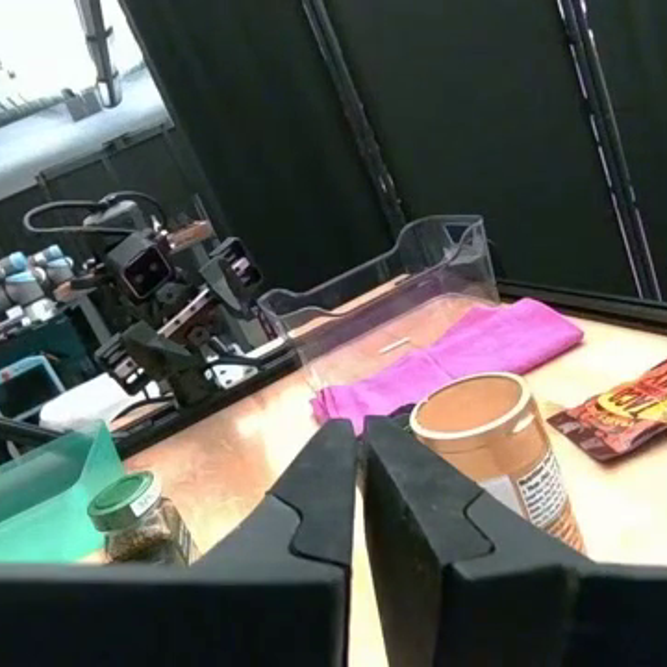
Input: fingertips—the tan-topped cup located at (499, 436) distance?
Output: approx. 15.2 centimeters
